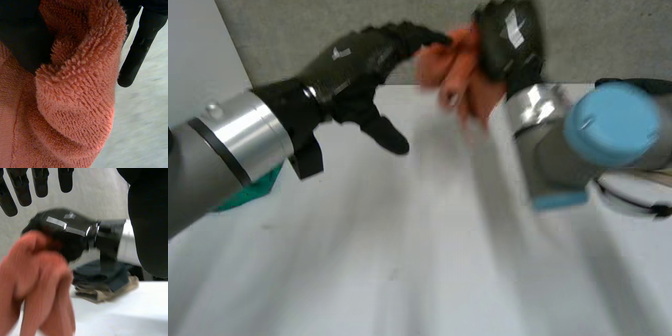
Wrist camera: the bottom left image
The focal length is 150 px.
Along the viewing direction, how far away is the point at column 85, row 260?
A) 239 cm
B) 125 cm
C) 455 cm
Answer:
B) 125 cm
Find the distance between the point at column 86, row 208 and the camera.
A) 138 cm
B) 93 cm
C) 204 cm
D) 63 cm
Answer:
A) 138 cm
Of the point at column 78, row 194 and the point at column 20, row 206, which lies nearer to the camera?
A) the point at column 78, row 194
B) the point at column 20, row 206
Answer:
B) the point at column 20, row 206
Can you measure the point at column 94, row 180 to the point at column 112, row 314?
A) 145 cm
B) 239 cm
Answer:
A) 145 cm
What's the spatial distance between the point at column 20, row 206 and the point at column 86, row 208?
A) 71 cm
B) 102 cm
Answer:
A) 71 cm
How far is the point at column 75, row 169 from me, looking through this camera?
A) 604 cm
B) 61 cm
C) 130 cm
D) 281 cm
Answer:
C) 130 cm
